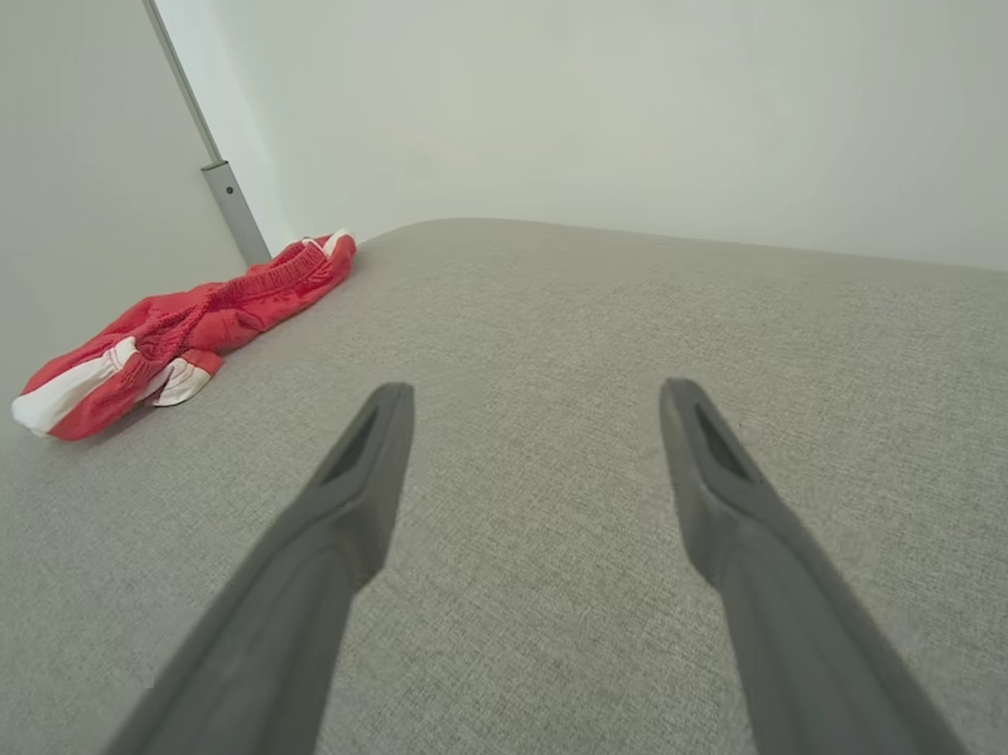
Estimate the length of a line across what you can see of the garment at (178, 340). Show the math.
Real size: about 25.8 cm
Edge pixels: (39, 433), (343, 231)
Size in the image = sqrt((343 - 39)^2 + (433 - 231)^2) = 365 px
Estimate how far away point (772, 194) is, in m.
0.563
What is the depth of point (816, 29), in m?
0.480
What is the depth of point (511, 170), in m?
0.737
